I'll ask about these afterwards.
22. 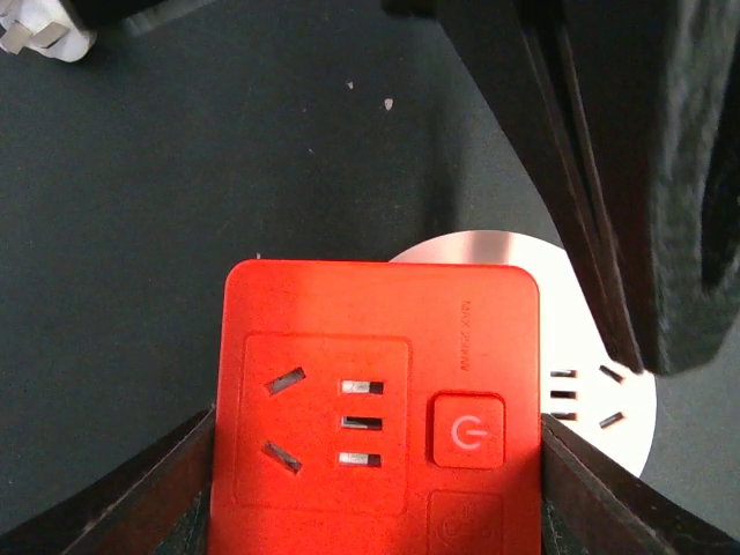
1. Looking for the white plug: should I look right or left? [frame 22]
left
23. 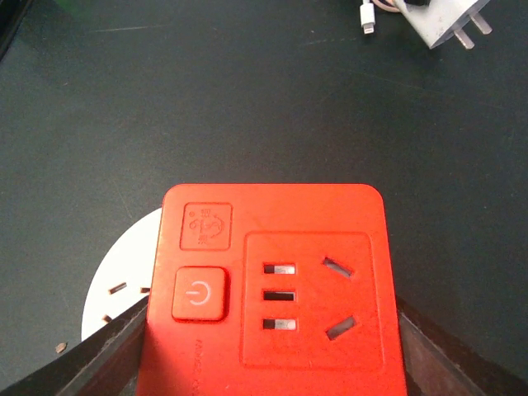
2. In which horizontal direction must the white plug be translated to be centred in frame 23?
left
